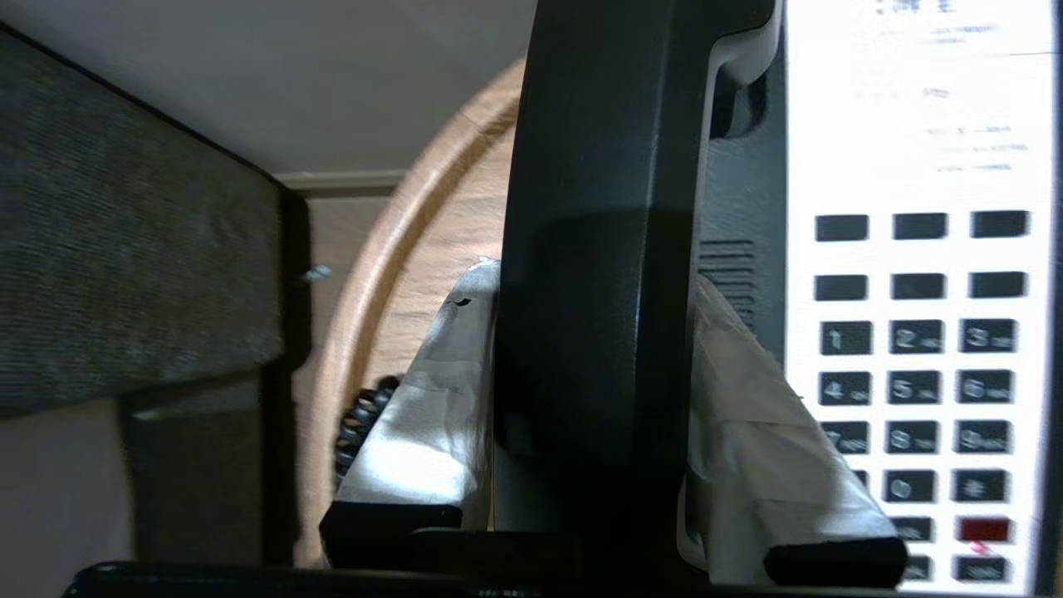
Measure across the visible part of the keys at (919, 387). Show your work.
Physical span ≈ 1.6 cm
Edges: (889, 387), (938, 387)
Span in pixels = 938 - 889 = 49 px
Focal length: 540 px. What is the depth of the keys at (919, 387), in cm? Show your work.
Distance = focal length × physical span / span in pixels = 540 × 1.6 / 49 = 17.6 cm
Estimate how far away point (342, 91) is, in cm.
52.7
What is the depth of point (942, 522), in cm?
17.5
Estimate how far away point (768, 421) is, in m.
0.09
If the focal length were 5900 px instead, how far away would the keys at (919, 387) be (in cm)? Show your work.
Distance = focal length × physical span / span in pixels = 5900 × 1.6 / 49 = 192.7 cm
